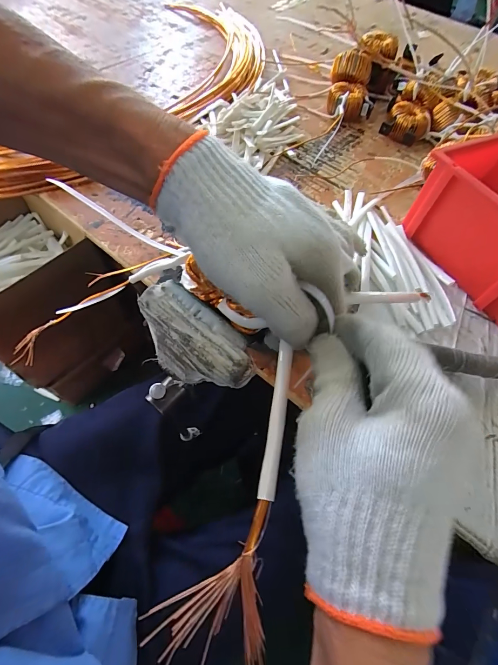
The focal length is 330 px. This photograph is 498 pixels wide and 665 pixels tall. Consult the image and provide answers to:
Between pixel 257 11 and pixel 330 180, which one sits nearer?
pixel 330 180

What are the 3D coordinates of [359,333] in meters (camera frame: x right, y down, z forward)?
(0.063, 0.001, 0.187)

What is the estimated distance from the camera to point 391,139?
2.014 ft

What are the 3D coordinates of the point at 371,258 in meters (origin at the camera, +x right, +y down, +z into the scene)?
(0.169, -0.101, 0.452)

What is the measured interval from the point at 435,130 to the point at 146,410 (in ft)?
2.34

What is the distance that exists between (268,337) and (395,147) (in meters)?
0.57

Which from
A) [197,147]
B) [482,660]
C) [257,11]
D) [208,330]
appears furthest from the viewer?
[257,11]

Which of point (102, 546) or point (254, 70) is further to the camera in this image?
point (254, 70)

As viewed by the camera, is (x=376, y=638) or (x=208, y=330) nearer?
(x=376, y=638)

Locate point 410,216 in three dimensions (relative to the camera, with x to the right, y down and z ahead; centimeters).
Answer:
(22.8, -16.4, 46.5)

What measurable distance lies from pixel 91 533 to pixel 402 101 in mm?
852

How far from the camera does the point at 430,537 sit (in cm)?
13.7

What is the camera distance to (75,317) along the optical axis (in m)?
0.88

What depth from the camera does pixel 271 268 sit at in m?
0.17

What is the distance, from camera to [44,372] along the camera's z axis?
92.3cm

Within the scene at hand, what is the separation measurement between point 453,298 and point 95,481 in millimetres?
535

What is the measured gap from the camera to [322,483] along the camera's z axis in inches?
5.84

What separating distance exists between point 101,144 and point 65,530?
37.0cm

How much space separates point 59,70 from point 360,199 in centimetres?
45.5

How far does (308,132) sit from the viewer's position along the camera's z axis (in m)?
0.63

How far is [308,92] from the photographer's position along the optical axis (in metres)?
0.70

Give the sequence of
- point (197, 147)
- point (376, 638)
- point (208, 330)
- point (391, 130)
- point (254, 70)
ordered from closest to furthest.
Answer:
point (376, 638)
point (197, 147)
point (208, 330)
point (391, 130)
point (254, 70)

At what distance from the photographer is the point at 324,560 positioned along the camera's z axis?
137mm
